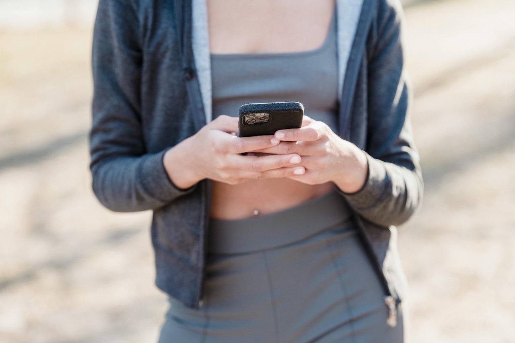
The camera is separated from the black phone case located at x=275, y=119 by 84.8 centimetres.
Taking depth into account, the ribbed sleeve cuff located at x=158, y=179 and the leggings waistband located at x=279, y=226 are 17.6 centimetres apart.
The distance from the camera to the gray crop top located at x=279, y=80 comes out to 100.1 centimetres.
